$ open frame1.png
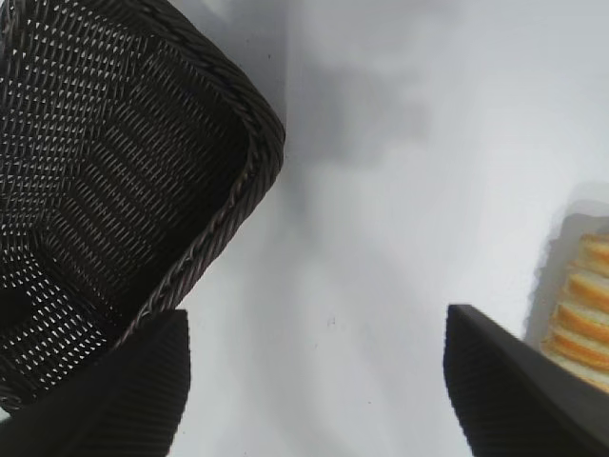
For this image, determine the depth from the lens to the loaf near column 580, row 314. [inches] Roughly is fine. 9 inches
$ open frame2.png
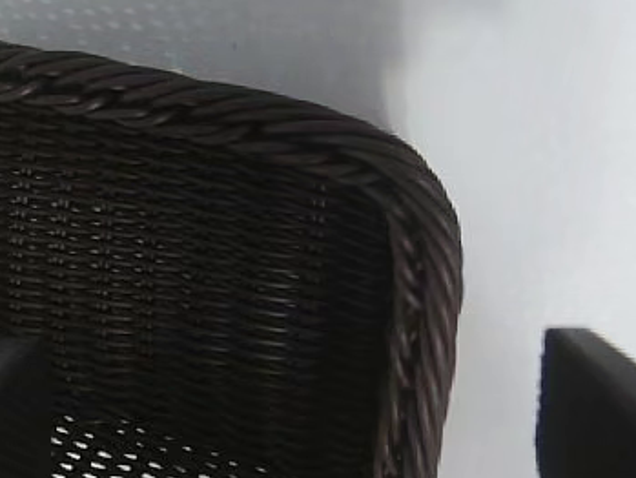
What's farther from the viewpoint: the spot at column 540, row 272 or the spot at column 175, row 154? the spot at column 175, row 154
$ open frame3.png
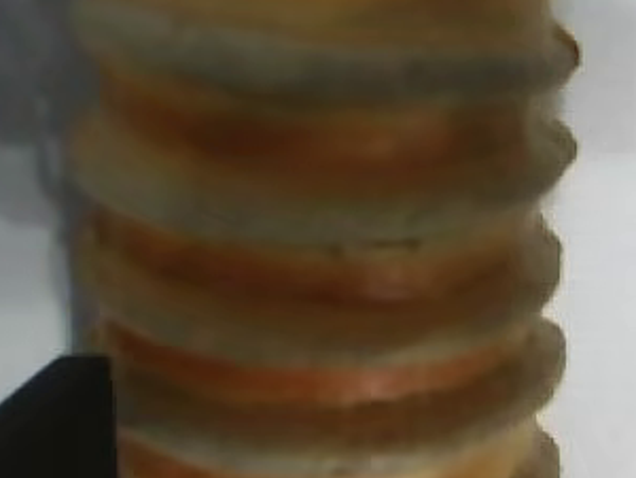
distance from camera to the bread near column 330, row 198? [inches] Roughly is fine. 4 inches
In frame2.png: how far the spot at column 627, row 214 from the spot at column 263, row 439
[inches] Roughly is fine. 6 inches
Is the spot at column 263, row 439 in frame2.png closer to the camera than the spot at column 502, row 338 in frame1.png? nope
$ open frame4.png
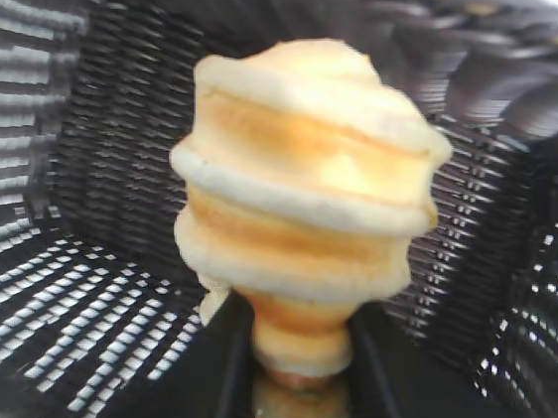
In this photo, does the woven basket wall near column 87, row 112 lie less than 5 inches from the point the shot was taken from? nope
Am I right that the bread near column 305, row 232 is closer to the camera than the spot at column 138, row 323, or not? yep
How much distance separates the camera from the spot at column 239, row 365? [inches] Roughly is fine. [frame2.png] 14 inches
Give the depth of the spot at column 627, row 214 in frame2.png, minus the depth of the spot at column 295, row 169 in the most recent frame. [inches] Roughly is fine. 8 inches
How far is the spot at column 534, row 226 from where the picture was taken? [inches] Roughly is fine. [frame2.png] 12 inches
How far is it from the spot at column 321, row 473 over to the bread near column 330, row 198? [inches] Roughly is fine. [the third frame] 1 inch
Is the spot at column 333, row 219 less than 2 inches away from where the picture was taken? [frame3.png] nope
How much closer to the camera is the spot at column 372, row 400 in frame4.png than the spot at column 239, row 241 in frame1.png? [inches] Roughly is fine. 10 inches
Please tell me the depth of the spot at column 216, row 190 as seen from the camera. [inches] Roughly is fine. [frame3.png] 4 inches
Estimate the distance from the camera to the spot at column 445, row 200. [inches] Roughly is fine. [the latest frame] 9 inches
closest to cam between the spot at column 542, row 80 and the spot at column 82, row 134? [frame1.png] the spot at column 542, row 80
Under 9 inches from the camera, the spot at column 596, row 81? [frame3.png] yep
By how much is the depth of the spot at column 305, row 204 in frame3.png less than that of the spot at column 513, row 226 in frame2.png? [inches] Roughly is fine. 8 inches
